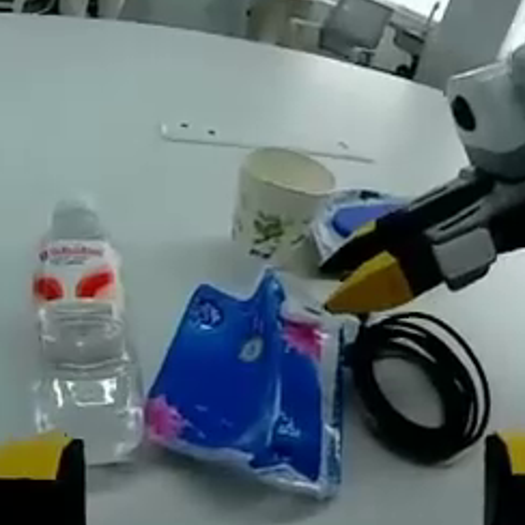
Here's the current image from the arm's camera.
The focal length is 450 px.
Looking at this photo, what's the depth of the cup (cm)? 31.9 cm
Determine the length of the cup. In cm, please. 8.9 cm
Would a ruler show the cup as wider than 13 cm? Nope
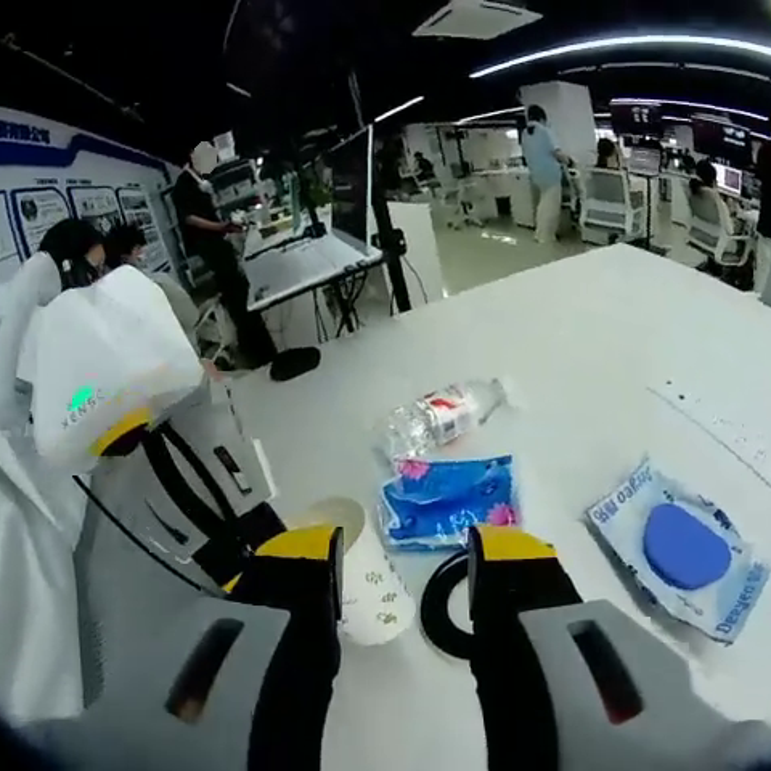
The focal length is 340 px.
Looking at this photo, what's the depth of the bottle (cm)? 36.5 cm
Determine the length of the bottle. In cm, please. 16.0 cm
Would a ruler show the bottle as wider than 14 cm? Nope
